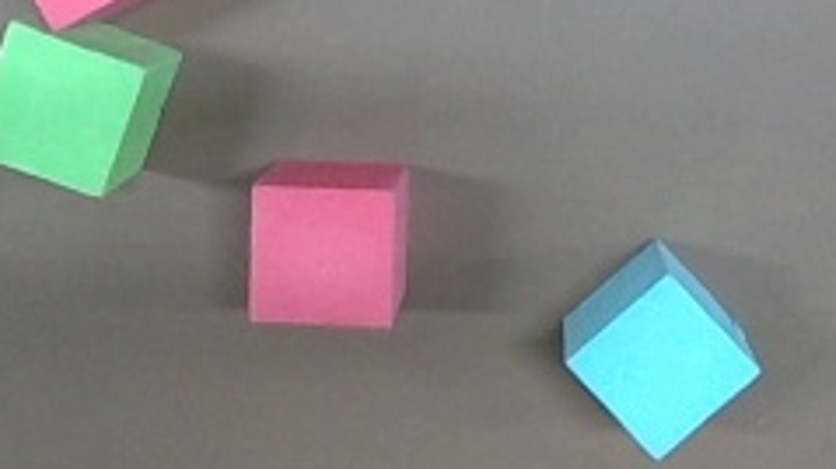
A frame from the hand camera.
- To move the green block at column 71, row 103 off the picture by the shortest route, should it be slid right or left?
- left
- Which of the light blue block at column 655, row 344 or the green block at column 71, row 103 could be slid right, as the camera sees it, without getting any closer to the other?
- the light blue block
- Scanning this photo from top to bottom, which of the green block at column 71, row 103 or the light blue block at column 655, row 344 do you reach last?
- the light blue block
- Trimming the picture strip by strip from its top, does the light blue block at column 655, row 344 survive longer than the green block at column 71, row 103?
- yes
